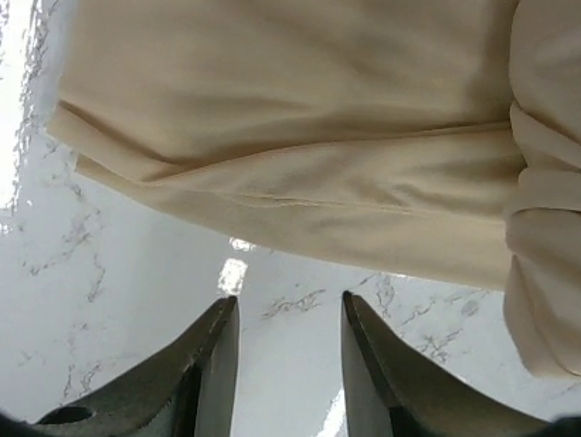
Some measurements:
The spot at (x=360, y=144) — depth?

approximately 270 millimeters

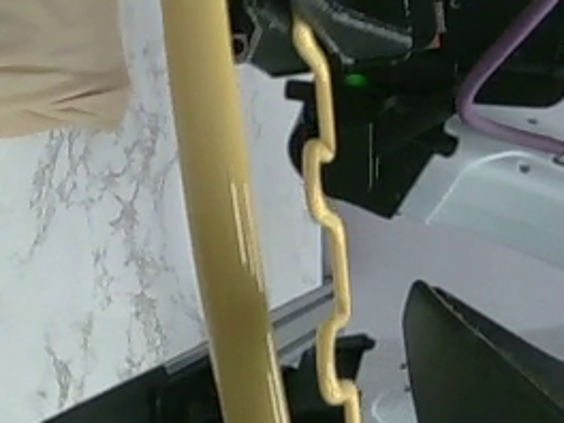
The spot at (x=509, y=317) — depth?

approximately 903 millimeters

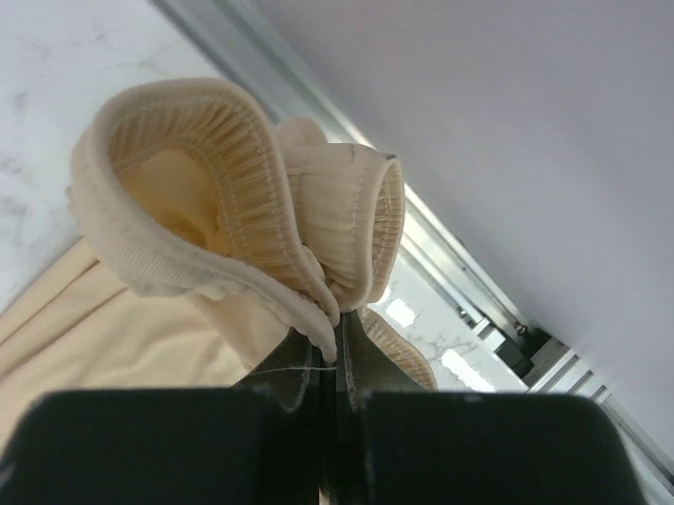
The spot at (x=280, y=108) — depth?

approximately 327 millimeters

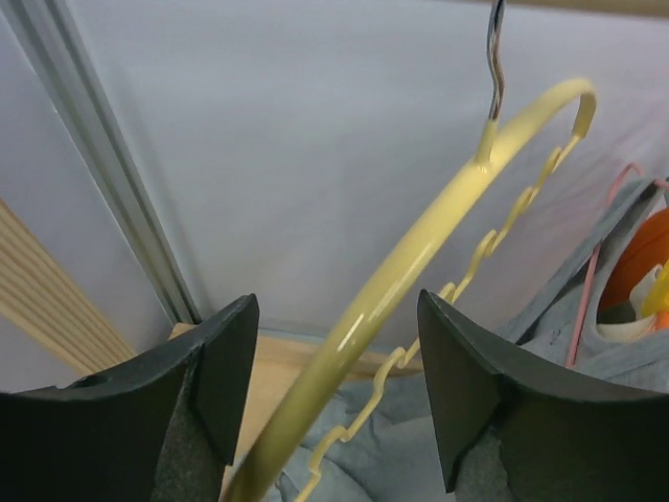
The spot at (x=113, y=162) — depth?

approximately 399 millimeters

